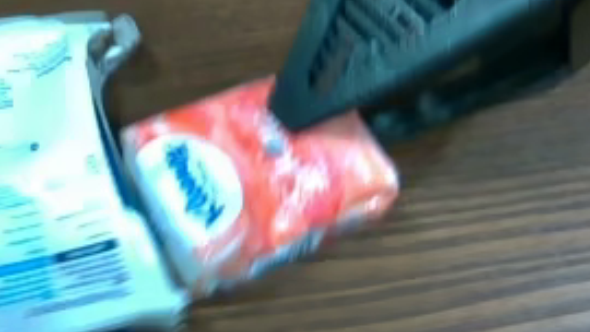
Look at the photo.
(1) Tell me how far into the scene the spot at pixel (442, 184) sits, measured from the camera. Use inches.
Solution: approx. 10.4 inches
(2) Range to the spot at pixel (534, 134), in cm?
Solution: approx. 28.4 centimetres
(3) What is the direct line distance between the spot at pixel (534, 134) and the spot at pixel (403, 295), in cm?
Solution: approx. 8.7 centimetres
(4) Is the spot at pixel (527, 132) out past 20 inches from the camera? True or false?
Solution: false
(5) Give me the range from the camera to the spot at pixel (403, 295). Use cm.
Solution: approx. 23.9 centimetres
